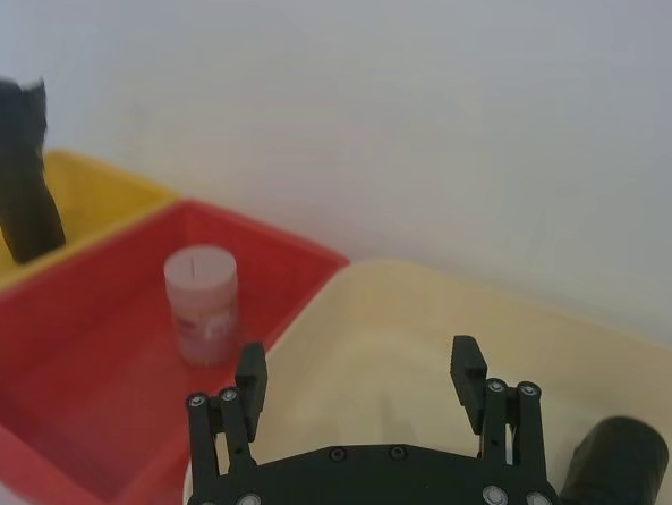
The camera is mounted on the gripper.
Input: i need the depth for the spot at pixel (x=112, y=144)
Output: 53.7 cm.
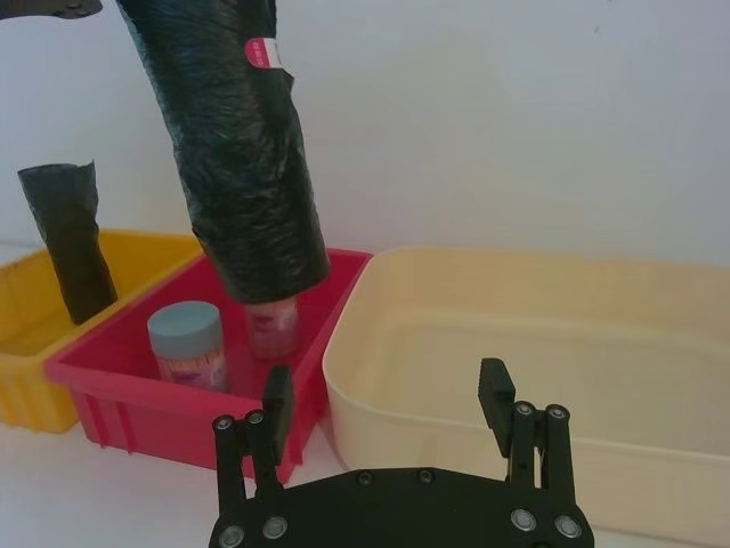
Input: i need the depth for the spot at pixel (x=666, y=280)
Output: 42.1 cm.
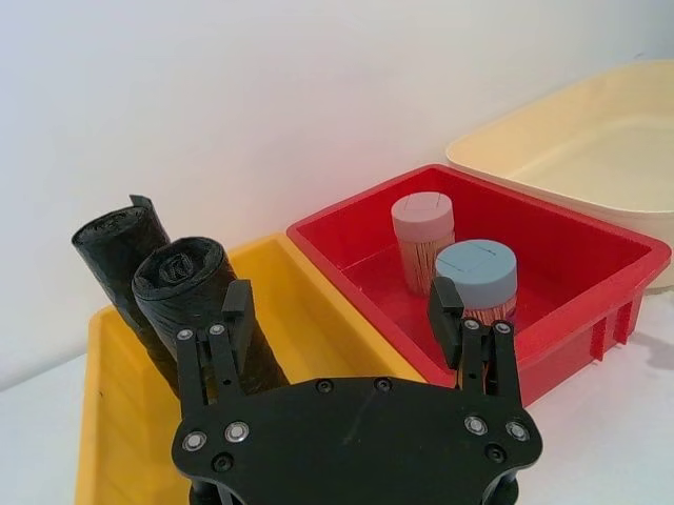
Input: i need the depth for the spot at pixel (x=641, y=130)
Output: 56.9 cm.
